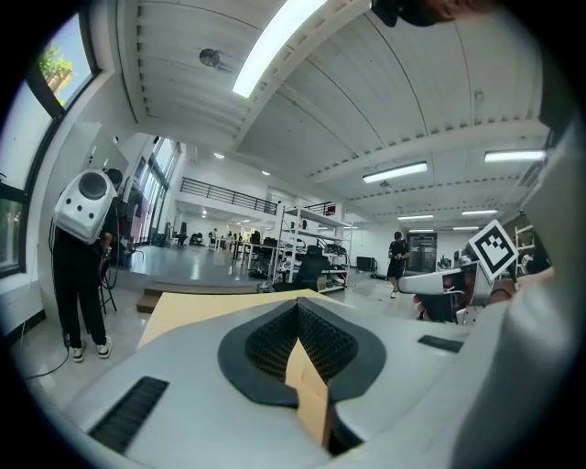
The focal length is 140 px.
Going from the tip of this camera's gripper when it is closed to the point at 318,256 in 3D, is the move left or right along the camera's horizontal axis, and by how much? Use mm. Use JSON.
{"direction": "right", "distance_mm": 371}

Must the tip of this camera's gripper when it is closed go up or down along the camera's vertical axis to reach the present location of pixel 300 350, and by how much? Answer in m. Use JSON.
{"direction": "down", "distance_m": 0.332}

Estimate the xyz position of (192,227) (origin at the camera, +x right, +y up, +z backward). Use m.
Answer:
(-3.858, 0.247, -4.566)

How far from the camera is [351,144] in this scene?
1.97 meters

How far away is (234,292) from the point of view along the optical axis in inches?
89.01

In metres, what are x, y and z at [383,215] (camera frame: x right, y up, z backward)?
(3.562, 0.743, -5.012)

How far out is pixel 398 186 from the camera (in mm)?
2884

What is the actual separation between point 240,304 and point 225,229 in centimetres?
500.7

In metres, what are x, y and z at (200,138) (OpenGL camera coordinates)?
(-1.577, 1.610, -1.801)

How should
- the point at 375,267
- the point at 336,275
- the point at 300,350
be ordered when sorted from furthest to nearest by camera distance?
the point at 375,267 → the point at 336,275 → the point at 300,350

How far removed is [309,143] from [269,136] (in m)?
0.70

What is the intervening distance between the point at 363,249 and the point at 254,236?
4553 millimetres

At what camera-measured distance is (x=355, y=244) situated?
5792 millimetres

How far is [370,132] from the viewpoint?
1.62m

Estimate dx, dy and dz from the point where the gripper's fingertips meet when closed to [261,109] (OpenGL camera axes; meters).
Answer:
(-0.415, 1.583, -1.226)

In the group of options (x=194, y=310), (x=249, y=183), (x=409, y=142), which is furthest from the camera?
(x=249, y=183)

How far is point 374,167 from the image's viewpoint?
235.9cm

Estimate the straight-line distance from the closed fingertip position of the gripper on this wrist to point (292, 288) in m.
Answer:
1.97

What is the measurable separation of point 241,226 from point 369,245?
5.39 meters

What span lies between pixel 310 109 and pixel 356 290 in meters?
4.14

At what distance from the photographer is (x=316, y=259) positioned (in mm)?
2170

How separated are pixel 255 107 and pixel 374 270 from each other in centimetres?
651.0

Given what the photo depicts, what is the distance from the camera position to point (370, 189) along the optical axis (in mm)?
3373

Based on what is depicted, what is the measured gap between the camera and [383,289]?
12.770 ft

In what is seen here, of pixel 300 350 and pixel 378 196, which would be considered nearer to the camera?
pixel 300 350

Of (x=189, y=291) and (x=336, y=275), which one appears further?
(x=336, y=275)
